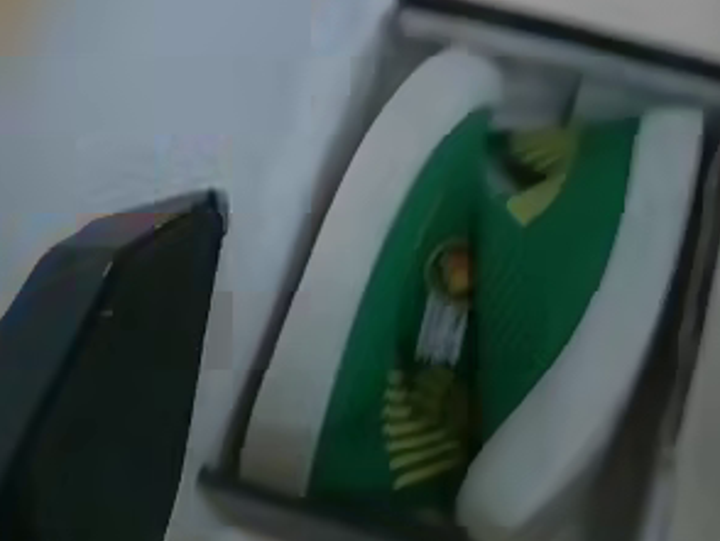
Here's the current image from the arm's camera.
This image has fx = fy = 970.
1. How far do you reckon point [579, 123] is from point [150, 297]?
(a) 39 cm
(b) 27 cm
b
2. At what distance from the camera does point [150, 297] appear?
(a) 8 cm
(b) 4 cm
a
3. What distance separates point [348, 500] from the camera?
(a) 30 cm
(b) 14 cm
a
